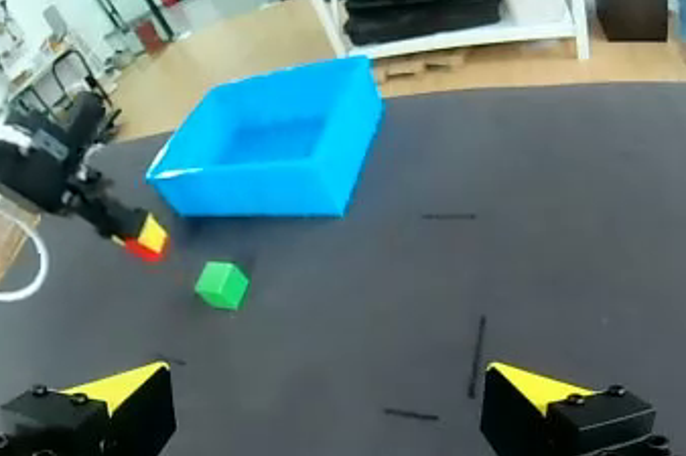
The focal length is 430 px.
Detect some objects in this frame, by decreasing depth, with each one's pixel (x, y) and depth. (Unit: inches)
white metal shelf: [504, 31]; 63.5 in
blue plastic bin: [285, 142]; 19.9 in
green cube: [220, 284]; 13.9 in

